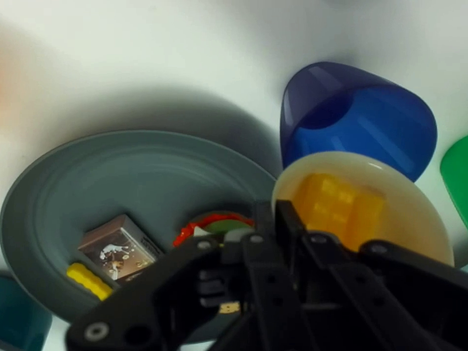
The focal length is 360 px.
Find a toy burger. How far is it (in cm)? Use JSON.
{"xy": [213, 223], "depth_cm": 28.5}
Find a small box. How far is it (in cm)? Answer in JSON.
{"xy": [122, 248], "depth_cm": 29.8}
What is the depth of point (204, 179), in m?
0.288
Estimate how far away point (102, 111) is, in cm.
26.5
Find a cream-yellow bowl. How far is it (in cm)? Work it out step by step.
Position in the image: (419, 223)
Opposite edges: (286, 168), (451, 246)
Span in the image = √((451 - 286)² + (246 - 168)²) = 183 px
Actual span ≈ 8.1 cm
Depth = focal length · actual span / span in the image = 360 · 8.1 / 183 = 15.9 cm
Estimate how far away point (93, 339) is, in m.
0.083
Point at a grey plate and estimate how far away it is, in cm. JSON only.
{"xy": [122, 167], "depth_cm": 28.1}
